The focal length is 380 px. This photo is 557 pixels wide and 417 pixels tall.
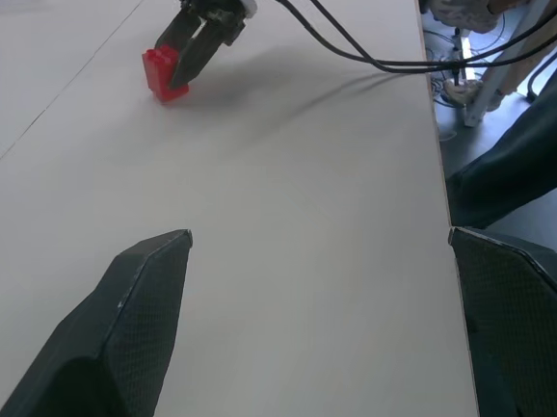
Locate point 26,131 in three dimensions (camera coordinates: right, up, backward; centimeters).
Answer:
(-24.1, 7.4, -36.1)

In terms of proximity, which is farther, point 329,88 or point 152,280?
point 329,88

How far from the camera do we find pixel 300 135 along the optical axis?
34.3 cm

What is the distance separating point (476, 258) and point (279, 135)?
269mm

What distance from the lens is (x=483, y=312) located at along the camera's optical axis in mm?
86

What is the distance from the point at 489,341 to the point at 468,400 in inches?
6.42

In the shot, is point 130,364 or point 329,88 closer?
point 130,364

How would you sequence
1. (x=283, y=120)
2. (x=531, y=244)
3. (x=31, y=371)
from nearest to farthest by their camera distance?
(x=31, y=371) < (x=531, y=244) < (x=283, y=120)

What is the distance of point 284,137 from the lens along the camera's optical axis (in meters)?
0.342

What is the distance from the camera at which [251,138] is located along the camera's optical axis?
340 mm

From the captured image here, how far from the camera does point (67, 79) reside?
408 millimetres

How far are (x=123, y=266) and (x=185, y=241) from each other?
26 millimetres

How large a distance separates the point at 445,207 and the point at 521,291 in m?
0.237

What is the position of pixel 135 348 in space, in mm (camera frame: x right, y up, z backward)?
(-25, -24, -65)

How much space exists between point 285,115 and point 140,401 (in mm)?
319

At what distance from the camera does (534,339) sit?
6.9 centimetres

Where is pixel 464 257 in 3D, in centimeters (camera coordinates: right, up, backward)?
(4.7, -1.2, -9.5)

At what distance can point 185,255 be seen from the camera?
0.099 m

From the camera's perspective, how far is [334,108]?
1.197ft

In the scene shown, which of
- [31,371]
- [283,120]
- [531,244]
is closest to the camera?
[31,371]

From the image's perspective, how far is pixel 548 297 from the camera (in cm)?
6.6

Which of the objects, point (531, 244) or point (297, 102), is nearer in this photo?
point (531, 244)
